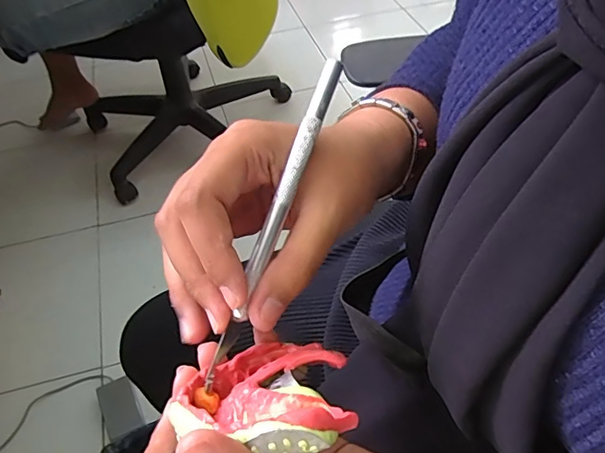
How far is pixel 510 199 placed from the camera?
160 millimetres

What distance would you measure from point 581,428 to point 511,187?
79 mm

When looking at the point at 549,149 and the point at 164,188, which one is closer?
the point at 549,149

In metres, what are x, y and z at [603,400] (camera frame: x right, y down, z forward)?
(0.088, 0.051, 0.149)

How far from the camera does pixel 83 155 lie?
4.495 feet

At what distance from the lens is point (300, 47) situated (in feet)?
5.639

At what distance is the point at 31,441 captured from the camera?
2.817 ft

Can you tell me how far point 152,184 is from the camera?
123.5 cm

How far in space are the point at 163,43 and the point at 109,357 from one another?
2.206 feet

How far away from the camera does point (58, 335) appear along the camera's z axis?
99.5 cm

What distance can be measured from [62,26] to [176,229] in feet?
2.846

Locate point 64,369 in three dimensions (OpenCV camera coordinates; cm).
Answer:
(-47.5, 28.5, 94.4)

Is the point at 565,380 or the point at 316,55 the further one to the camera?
the point at 316,55

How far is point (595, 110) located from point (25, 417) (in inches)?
40.75

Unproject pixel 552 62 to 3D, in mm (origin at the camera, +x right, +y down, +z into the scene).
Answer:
(74, -49, 150)

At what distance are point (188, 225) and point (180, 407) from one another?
0.228 ft

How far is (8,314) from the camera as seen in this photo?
3.398ft

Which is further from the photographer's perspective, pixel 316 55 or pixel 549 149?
pixel 316 55

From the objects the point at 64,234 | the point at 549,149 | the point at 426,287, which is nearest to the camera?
the point at 549,149

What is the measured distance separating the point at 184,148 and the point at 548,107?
1233mm

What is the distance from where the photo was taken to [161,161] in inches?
49.43

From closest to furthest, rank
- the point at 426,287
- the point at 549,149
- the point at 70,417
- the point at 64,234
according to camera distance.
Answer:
the point at 549,149 < the point at 426,287 < the point at 70,417 < the point at 64,234

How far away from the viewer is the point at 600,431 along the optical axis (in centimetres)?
15.1
